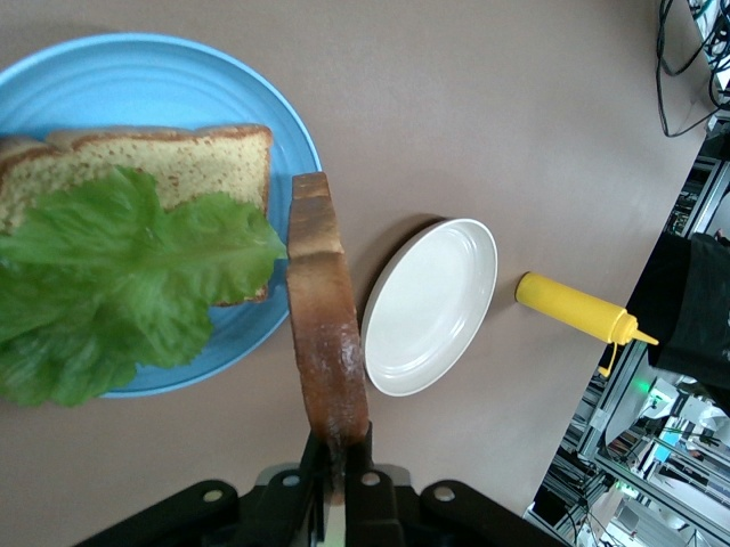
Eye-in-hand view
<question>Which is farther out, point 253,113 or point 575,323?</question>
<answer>Point 575,323</answer>
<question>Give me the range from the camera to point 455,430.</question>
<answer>683 mm</answer>
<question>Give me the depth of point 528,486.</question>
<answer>1188 mm</answer>
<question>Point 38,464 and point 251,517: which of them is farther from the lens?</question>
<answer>Point 38,464</answer>
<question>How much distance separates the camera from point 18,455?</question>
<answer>257 mm</answer>
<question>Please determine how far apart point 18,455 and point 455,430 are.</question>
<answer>561 mm</answer>
